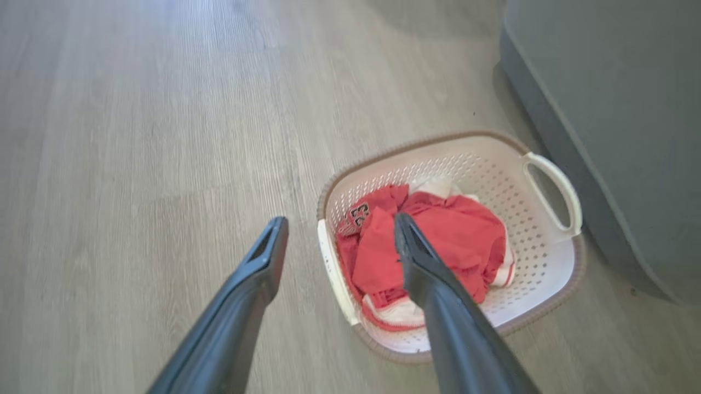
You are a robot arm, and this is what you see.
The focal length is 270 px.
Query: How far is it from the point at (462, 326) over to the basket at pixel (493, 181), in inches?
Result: 15.2 in
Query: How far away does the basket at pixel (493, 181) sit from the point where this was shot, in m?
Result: Looks like 0.396 m.
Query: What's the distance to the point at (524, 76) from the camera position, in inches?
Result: Depth: 18.7 in.
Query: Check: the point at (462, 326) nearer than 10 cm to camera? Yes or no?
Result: yes
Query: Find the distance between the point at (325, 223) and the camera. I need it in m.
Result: Close to 0.321 m.
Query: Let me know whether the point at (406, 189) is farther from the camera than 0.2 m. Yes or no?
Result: yes
